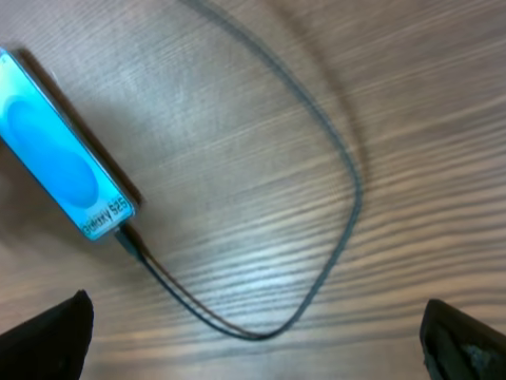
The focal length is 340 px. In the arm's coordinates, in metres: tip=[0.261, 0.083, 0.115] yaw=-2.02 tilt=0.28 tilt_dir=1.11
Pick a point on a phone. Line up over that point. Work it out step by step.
Phone: at (11, 99)
Going straight down, the gripper lands at: (317, 162)
Error right in the picture ≈ -0.225 m
Error up in the picture ≈ 0.028 m
Picture right, in the arm's axes = (cos(yaw), sin(yaw)) = (cos(-2.02), sin(-2.02)) = (-0.434, -0.901)
Picture up, in the arm's axes = (-sin(yaw), cos(yaw)) = (0.901, -0.434)
Move = error right · picture right + error up · picture up = -0.225 · (-0.434, -0.901) + 0.028 · (0.901, -0.434) = (0.123, 0.191) m
New position = tip + move = (0.261, 0.083) + (0.123, 0.191) = (0.384, 0.274) m
Length of the move = √(0.123² + 0.191²) = 0.227 m
Lined up already (within 0.02 m)? 0.227 ≥ 0.02, so no
